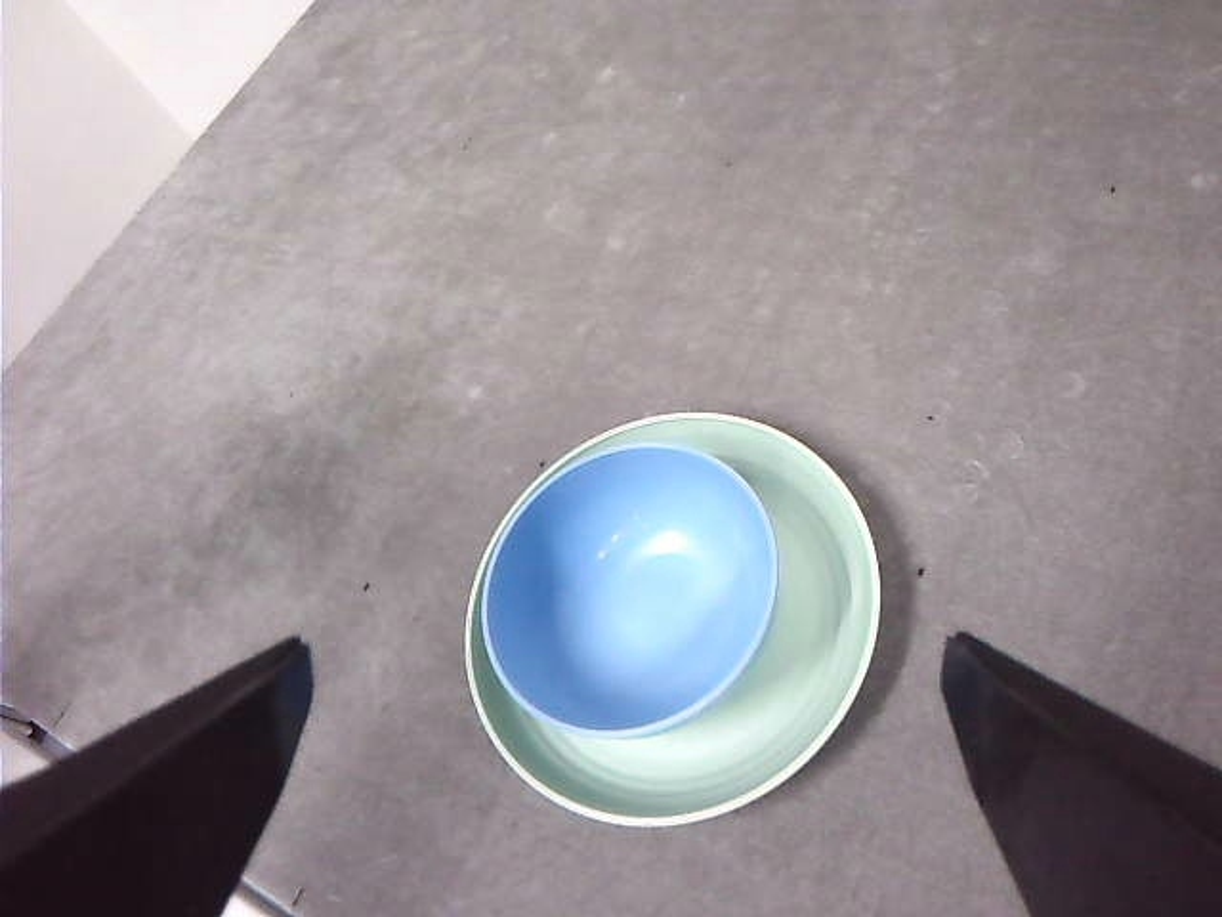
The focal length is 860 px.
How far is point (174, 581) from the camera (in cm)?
54.4
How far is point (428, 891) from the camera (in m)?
0.393
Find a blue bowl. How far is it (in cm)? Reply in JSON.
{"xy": [631, 587], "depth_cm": 43.5}
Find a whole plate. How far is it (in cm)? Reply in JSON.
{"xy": [701, 768], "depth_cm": 37.9}
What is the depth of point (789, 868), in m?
0.349
